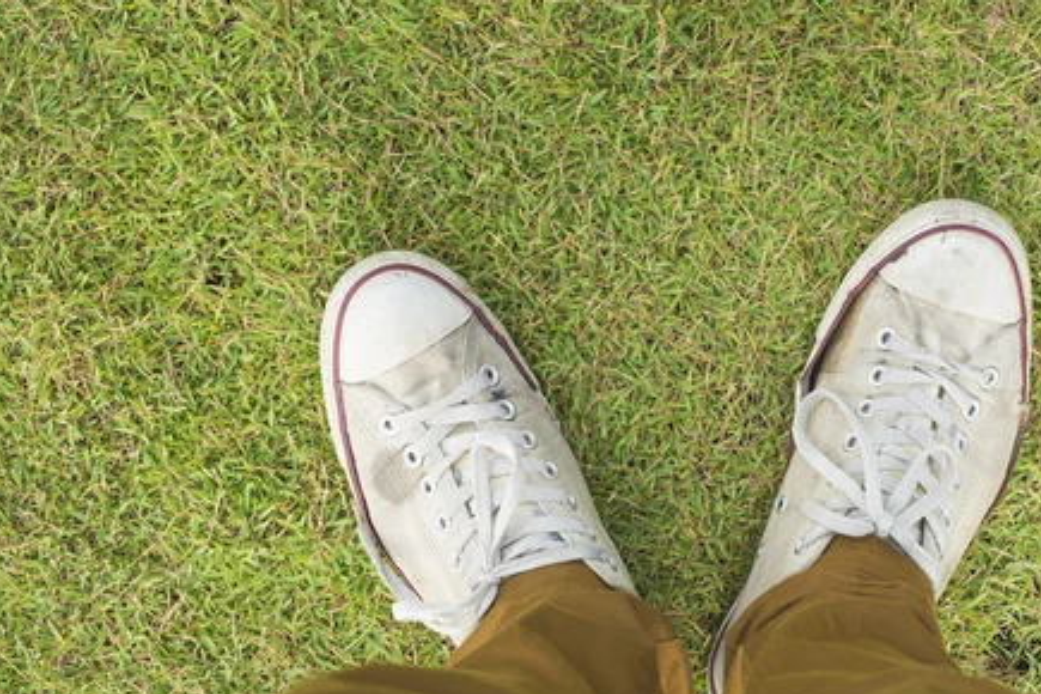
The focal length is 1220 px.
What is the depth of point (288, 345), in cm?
61.5
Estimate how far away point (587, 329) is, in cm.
61.6
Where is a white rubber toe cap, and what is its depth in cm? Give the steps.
Position in the image: (960, 276)
Edge pixels: (889, 264), (1018, 293)
Size in pixels = sqrt((1018 - 889)^2 + (293 - 264)^2) = 132 px
True size ≈ 6.6 cm
Depth = focal length * true size / size in pixels = 1220 * 6.6 / 132 = 61.0 cm
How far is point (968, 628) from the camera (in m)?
0.63
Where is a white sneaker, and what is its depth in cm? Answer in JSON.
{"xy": [905, 400], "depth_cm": 62.4}
